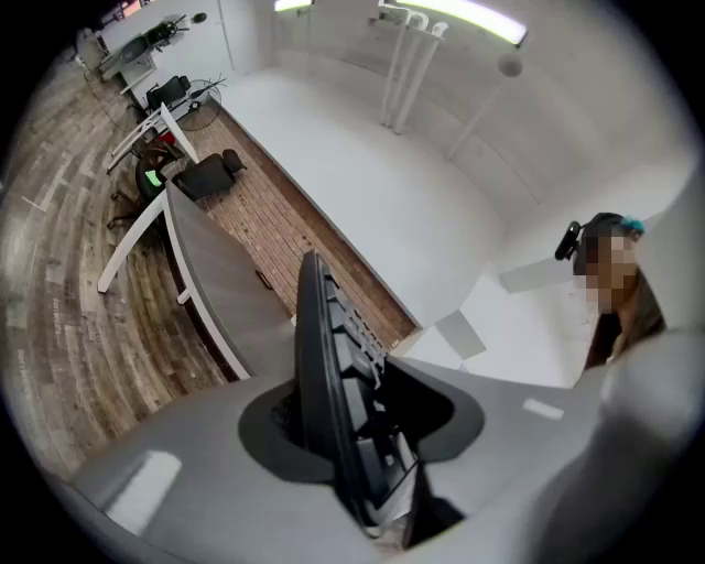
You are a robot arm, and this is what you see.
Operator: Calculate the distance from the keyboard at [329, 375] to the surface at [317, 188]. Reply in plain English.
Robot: The Euclidean distance from the keyboard at [329, 375] to the surface at [317, 188] measures 142.8 cm.
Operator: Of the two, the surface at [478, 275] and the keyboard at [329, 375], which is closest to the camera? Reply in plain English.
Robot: Out of the surface at [478, 275] and the keyboard at [329, 375], closest to the camera is the keyboard at [329, 375].
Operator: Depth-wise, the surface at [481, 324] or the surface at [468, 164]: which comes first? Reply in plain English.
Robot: The nearer to the camera, of the surface at [481, 324] and the surface at [468, 164], is the surface at [481, 324].
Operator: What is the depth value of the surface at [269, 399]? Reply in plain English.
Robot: Looking through the camera, the surface at [269, 399] is about 6.1 cm away.
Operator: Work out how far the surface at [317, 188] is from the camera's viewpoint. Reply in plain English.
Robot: From the viewpoint of this photo, the surface at [317, 188] is 123.2 cm away.
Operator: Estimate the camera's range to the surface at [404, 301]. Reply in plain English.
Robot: The depth of the surface at [404, 301] is 114.0 cm.
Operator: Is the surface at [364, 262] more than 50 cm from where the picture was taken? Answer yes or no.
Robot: Yes
